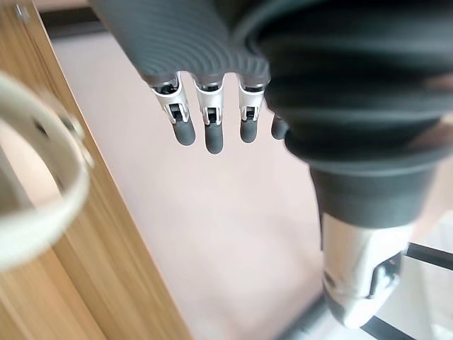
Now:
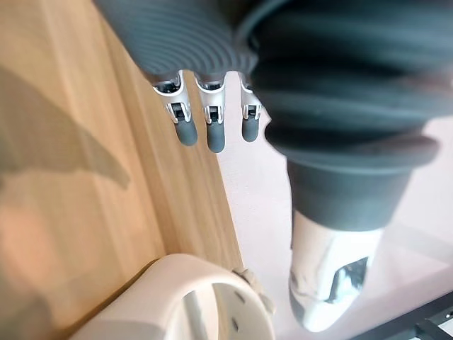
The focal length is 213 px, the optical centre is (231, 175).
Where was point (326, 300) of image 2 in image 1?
on the gripper
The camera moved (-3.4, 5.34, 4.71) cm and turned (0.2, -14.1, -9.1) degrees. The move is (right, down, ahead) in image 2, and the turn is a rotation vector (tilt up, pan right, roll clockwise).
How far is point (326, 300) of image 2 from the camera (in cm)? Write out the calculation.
Match in image 1: it moves with the camera, so can't triangulate
Depth by eye ≈ 8.1 cm
